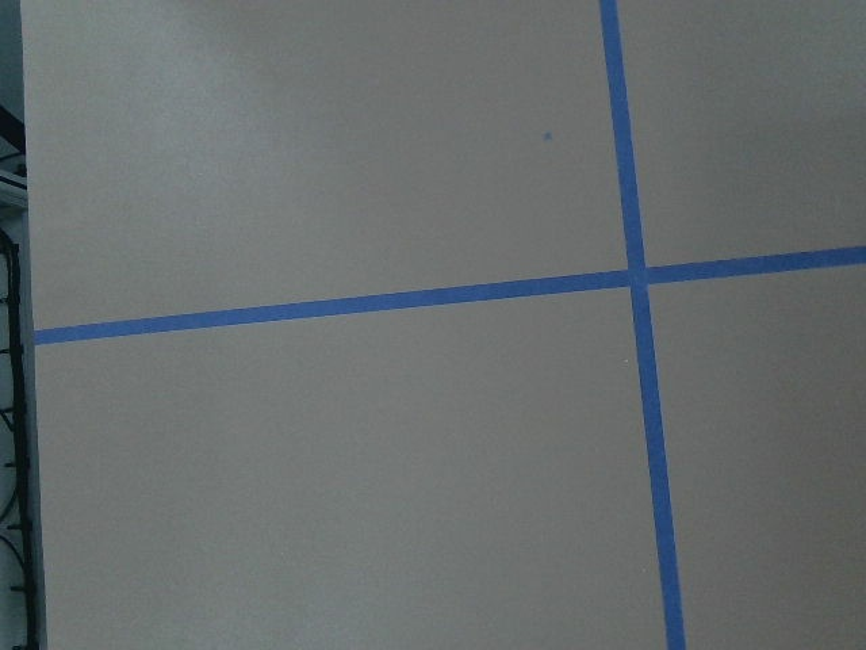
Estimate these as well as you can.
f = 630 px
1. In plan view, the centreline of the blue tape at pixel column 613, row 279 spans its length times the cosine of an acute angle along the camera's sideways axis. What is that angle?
about 5 deg
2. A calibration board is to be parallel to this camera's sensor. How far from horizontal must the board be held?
about 9 deg
